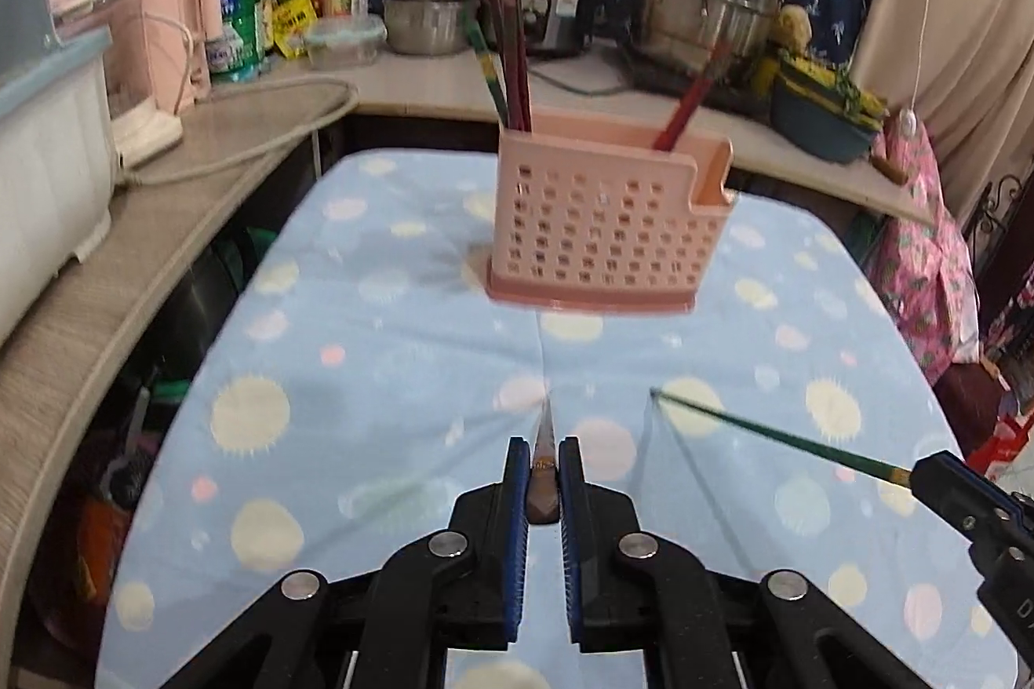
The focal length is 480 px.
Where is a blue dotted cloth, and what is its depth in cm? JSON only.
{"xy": [365, 387], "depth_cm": 31.6}
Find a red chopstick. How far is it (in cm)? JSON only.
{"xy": [714, 68], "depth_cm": 32.3}
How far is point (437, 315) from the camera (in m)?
0.38
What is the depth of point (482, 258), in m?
0.43
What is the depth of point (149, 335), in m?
0.45
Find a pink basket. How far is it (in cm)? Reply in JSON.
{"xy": [605, 220], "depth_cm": 34.4}
